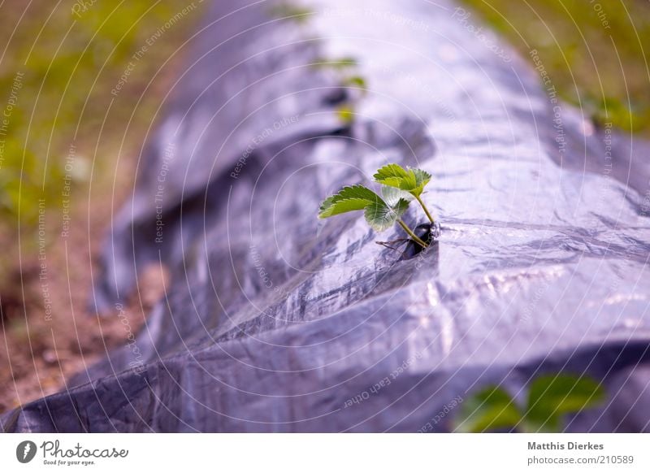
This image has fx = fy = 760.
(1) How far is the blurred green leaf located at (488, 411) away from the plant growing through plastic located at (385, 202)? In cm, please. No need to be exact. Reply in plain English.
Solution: A straight line from the blurred green leaf located at (488, 411) to the plant growing through plastic located at (385, 202) would be 20 cm long.
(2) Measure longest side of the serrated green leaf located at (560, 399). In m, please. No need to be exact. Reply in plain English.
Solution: The physical length of the serrated green leaf located at (560, 399) comes to roughly 0.06 m.
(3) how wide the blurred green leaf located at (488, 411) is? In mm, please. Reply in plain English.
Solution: The span of the blurred green leaf located at (488, 411) from edge to edge is 43 mm.
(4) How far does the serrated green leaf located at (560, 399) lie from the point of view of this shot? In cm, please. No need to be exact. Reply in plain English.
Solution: In camera coordinates, the serrated green leaf located at (560, 399) has a depth of 55 cm.
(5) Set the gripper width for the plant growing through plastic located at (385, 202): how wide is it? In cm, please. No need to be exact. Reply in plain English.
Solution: The physical width of the plant growing through plastic located at (385, 202) comes out to 9 cm.
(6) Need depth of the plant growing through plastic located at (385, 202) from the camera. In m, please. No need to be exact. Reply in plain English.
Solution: The plant growing through plastic located at (385, 202) lies at roughly 0.65 m from the camera.
